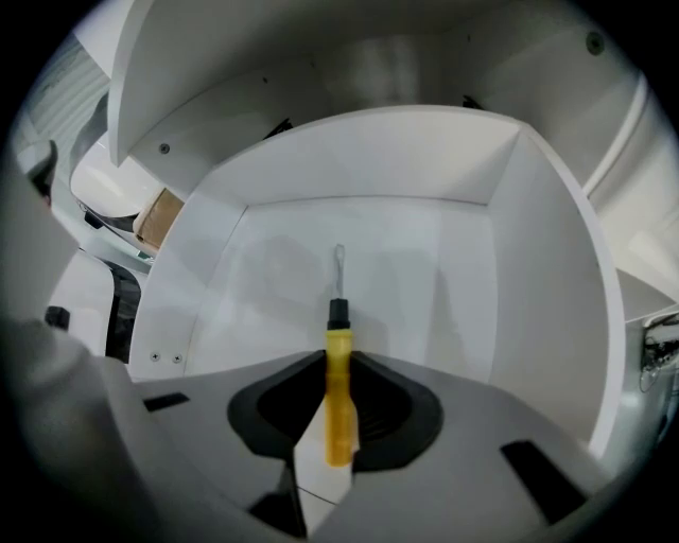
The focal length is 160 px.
the screwdriver depth value (inches)	3.7
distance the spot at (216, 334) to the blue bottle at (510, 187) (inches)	not in frame
the spot at (270, 181) → the spot at (284, 335) length (inches)	6.6
